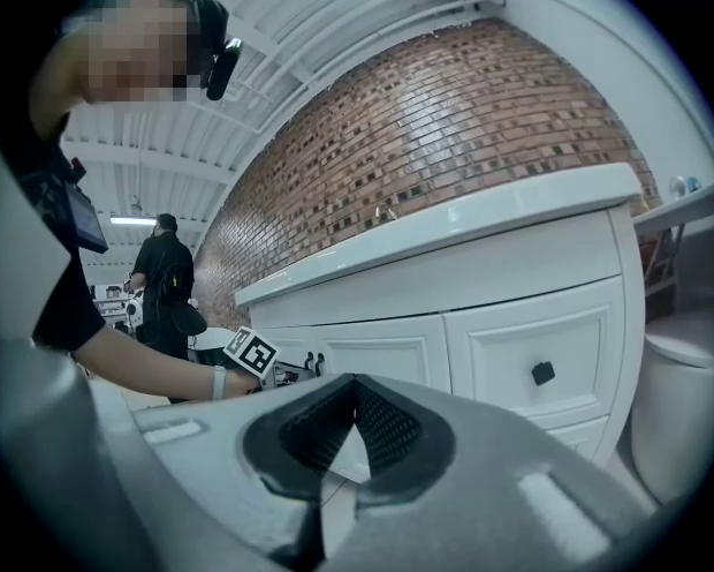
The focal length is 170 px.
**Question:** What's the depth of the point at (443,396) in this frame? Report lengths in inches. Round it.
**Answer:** 3 inches.

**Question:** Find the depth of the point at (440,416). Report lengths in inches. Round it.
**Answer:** 2 inches.

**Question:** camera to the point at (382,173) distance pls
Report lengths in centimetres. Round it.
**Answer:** 79 centimetres.

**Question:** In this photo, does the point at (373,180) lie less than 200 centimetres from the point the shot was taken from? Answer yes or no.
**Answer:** Yes.

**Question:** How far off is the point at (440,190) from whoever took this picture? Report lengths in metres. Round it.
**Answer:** 0.65 metres.

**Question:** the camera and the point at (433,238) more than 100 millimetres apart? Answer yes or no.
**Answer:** Yes.

